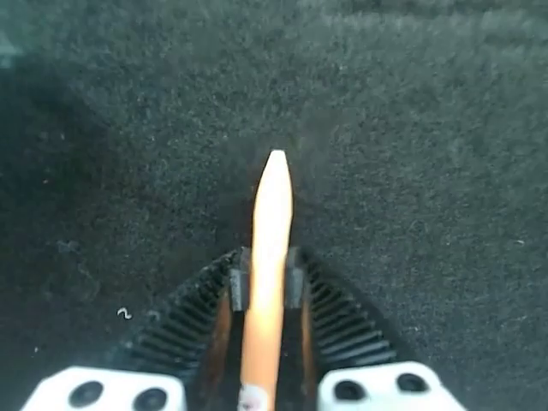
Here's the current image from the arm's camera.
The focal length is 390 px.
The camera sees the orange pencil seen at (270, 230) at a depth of 130 mm.
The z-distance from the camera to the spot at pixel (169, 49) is 127 mm.
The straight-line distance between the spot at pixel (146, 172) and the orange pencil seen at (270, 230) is 50 mm.
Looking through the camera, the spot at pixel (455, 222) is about 141 mm away.
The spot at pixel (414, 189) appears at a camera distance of 138 mm.
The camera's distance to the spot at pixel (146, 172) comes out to 138 mm.
